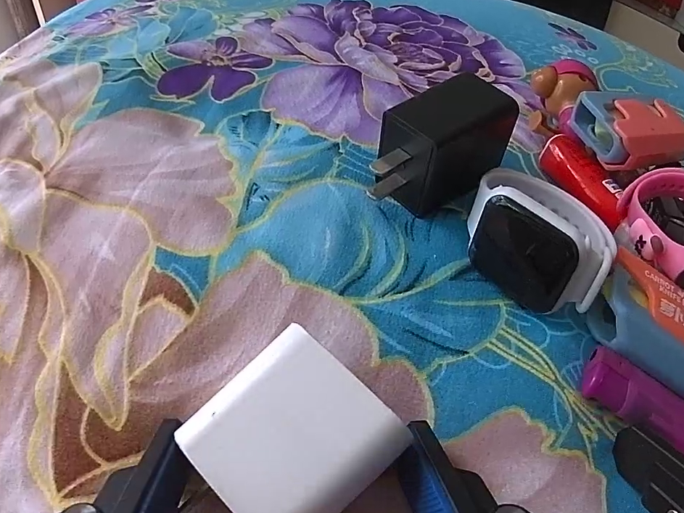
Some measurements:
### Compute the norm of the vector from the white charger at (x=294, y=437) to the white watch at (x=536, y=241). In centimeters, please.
Somewhere around 9.5 centimeters.

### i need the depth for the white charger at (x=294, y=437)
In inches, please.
Approximately 3.8 inches.

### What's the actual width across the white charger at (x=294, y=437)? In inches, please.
1.6 inches, roughly.

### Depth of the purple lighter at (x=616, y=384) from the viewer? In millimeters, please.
About 110 millimeters from the camera.

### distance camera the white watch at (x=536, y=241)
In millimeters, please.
Estimated at 123 millimeters.

